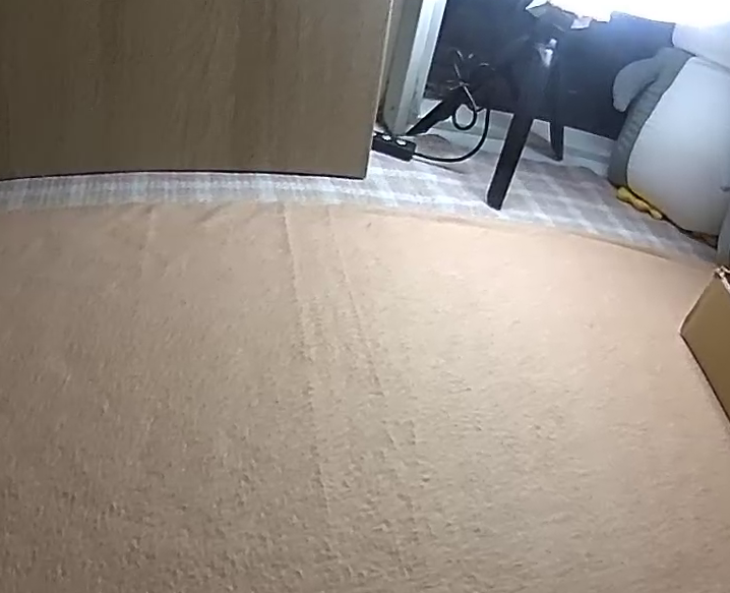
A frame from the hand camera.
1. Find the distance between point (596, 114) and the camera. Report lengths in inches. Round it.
27 in
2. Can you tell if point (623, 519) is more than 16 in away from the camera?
no
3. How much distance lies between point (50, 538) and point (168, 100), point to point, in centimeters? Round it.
34 cm
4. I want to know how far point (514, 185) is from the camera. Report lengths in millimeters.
588 mm
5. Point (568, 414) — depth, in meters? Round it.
0.36 m
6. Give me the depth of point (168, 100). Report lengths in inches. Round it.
18 in
